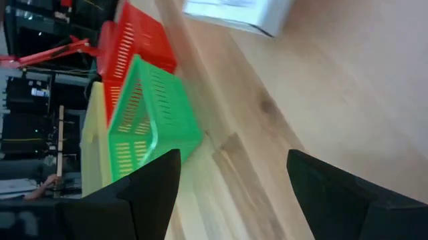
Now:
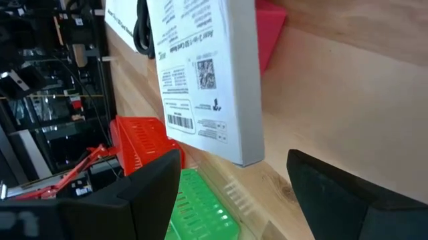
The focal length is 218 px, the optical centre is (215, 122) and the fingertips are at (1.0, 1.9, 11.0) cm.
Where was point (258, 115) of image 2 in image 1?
out of view
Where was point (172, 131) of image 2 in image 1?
[193, 5]
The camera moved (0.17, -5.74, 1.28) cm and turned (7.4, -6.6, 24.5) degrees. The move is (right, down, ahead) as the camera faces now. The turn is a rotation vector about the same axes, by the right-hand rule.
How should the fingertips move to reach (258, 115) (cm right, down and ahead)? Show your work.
Match in image 1: out of view, so can't triangulate
Depth by eye ≈ 9.2 cm
Right of the camera = (x - centre x) · depth / focal length = (258 - 215) · 9.2 / 218 = 1.8 cm
Down from the camera = (y - centre y) · depth / focal length = (115 - 122) · 9.2 / 218 = -0.3 cm
From the fingertips = (right, down, depth) - fingertips = (1.8, -0.3, 9.2) - (1.0, 1.9, 11.0) = (0.8, -2.2, -1.8) cm
Between the fingers? no
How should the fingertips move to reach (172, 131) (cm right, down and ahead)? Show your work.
Match in image 1: (193, 5)
Lens distortion: small
Corrected for the turn = (193, 5) rotated by (-7.4, 6.6, -24.5) degrees = (180, 53)
Disparity in y = 53 - 131 = -78 px
Pixels from centre = 53 - 122 = -69 px
Depth = (focal length · move down - pixels from centre · move ahead) / disparity = (218 · (-5.74) - (-69) · 1.28) / (-78) = (-1251.32 - (-88.32)) / (-78) = -1163 / (-78) = 14.9 cm
Right of the camera = (x - centre x) · depth / focal length = (172 - 215) · 14.9 / 218 = -2.9 cm
Down from the camera = (y - centre y) · depth / focal length = (131 - 122) · 14.9 / 218 = 0.6 cm
From the fingertips = (right, down, depth) - fingertips = (-2.9, 0.6, 14.9) - (1.0, 1.9, 11.0) = (-3.9, -1.3, 3.9) cm
Between the fingers? no
